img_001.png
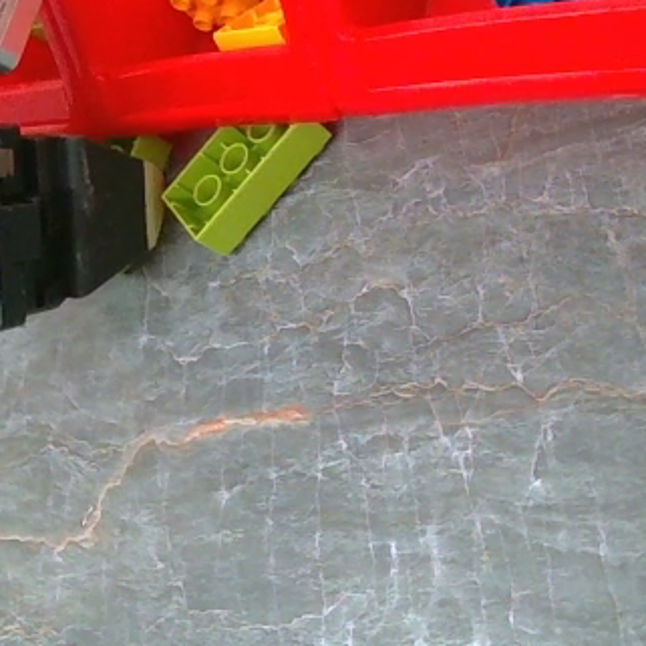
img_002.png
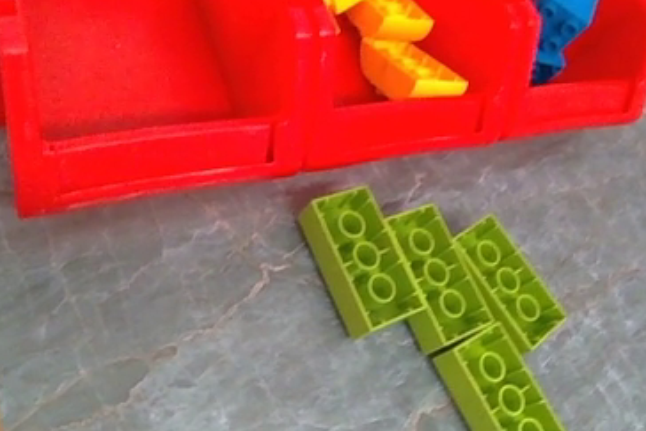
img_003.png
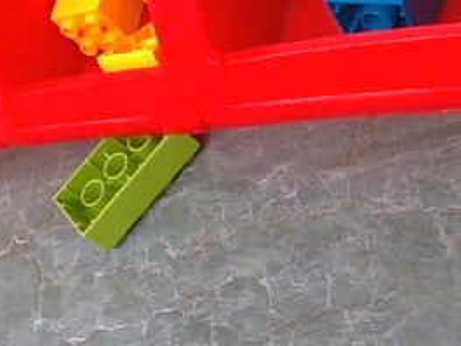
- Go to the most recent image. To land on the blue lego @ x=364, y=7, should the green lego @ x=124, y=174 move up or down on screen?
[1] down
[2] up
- [2] up
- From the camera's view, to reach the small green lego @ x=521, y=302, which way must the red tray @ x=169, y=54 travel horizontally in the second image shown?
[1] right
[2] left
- [1] right
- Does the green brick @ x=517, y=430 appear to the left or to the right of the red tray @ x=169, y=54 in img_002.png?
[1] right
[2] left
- [1] right
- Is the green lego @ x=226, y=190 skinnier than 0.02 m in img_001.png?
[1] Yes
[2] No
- [2] No
